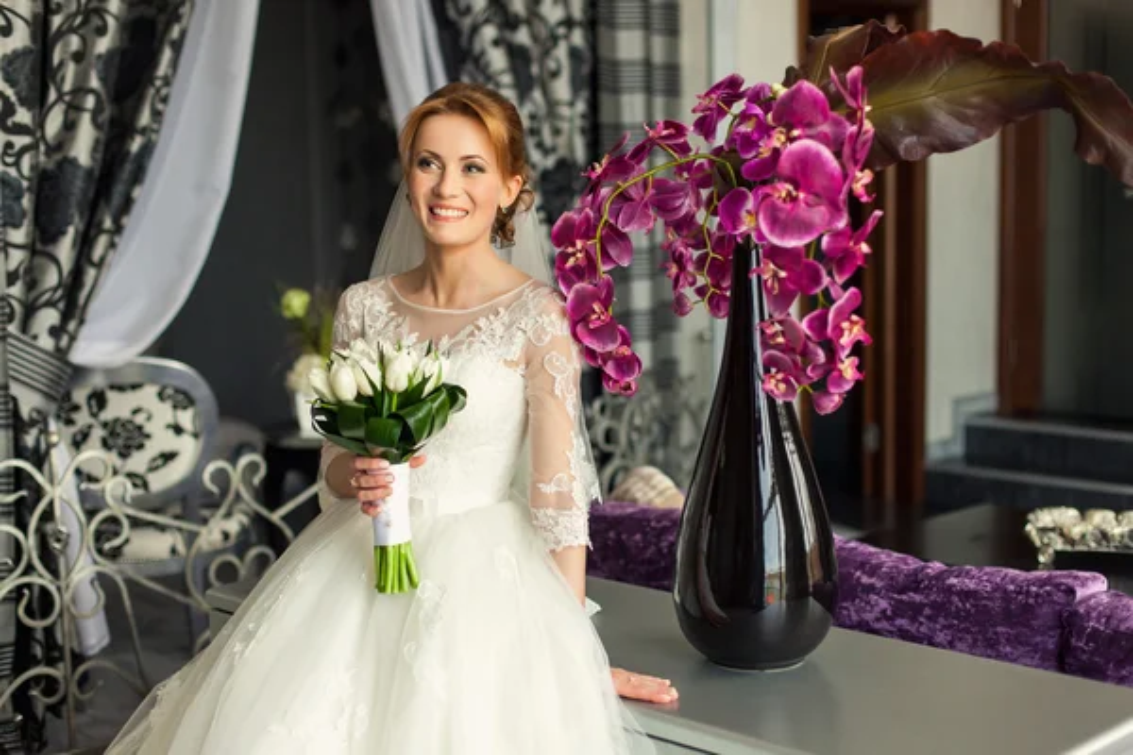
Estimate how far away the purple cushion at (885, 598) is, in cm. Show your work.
Opposite edges: (838, 539), (935, 644)
True size ≈ 23.1 cm
Size in pixels = √((935 - 838)² + (644 - 539)²) = 143 px
Focal length ≈ 1360 px
Depth = focal length · true size / size in pixels = 1360 · 23.1 / 143 = 219.7 cm
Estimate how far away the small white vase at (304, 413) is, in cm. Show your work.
Opposite edges: (300, 392), (309, 439)
True size ≈ 16.4 cm
Size in pixels = √((309 - 300)² + (439 - 392)²) = 48 px
Depth = focal length · true size / size in pixels = 1360 · 16.4 / 48 = 464.7 cm
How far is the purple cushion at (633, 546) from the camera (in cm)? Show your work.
Opposite edges: (588, 553), (675, 553)
True size ≈ 16.6 cm
Size in pixels = 675 - 588 = 87 px
Depth = focal length · true size / size in pixels = 1360 · 16.6 / 87 = 259.5 cm
